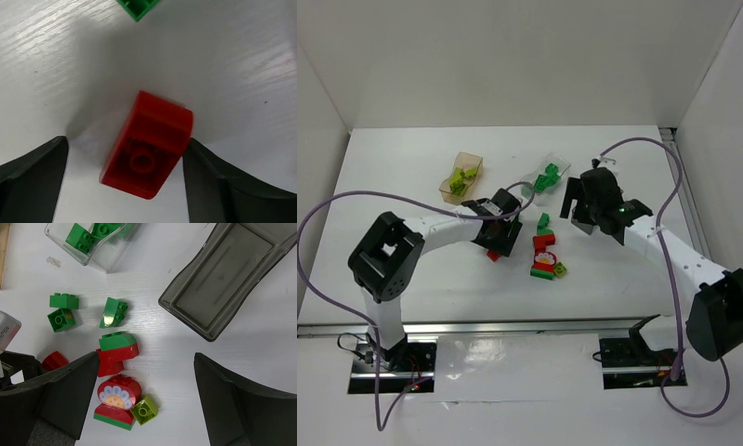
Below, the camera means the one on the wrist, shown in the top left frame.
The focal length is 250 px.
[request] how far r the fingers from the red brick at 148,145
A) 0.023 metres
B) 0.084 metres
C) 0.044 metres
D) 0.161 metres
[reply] A
